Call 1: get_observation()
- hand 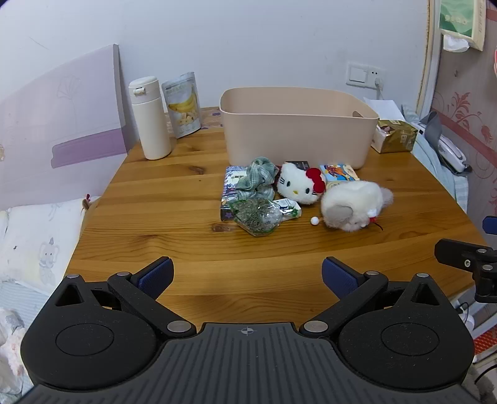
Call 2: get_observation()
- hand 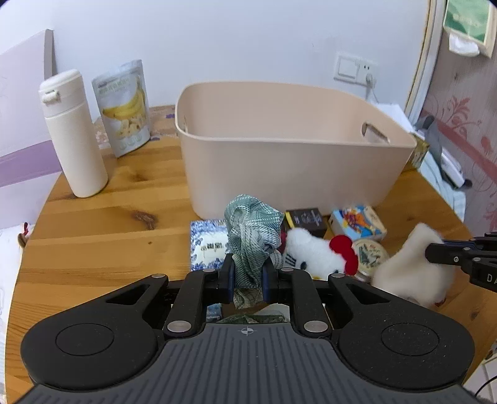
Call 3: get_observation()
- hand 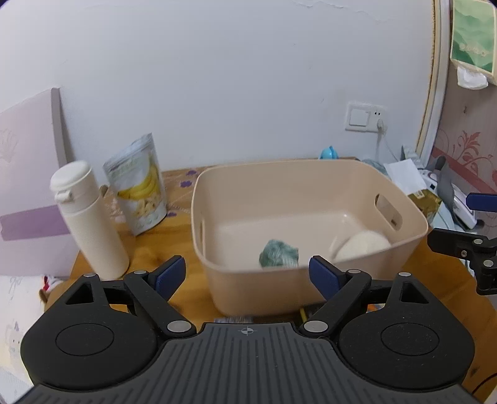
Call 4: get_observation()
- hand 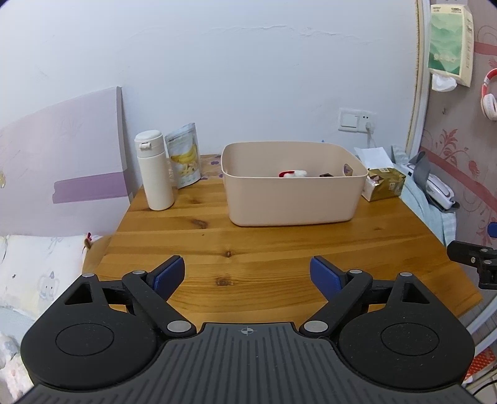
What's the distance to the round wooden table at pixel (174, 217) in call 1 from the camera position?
Roughly 13.5 in.
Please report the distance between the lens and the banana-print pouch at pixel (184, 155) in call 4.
Roughly 23.0 in.
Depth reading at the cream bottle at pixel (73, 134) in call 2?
Roughly 8.6 in.
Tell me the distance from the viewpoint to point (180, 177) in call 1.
Roughly 16.8 in.
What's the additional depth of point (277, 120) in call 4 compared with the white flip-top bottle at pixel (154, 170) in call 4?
Roughly 12.3 in.
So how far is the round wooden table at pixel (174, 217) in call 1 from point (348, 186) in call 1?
Roughly 10.3 in.
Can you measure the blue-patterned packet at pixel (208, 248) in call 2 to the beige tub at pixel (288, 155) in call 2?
Roughly 4.5 in.
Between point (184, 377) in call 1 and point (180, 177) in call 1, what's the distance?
Roughly 16.2 in.
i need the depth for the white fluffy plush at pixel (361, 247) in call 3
Roughly 11.6 in.
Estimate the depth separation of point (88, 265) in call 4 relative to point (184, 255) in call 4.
Roughly 6.6 in.
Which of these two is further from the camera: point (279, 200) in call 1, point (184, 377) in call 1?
Point (279, 200) in call 1.
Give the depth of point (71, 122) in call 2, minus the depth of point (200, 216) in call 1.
-5.4 in.
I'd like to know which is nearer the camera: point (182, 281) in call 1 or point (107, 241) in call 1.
Point (182, 281) in call 1.
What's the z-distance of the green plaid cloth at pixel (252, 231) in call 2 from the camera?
Roughly 5.4 in.
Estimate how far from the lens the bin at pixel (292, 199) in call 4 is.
Roughly 16.3 in.
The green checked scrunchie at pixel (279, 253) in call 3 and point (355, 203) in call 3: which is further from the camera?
Point (355, 203) in call 3.
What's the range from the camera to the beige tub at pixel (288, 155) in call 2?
Roughly 7.7 in.
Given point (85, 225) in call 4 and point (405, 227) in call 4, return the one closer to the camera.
Point (405, 227) in call 4.
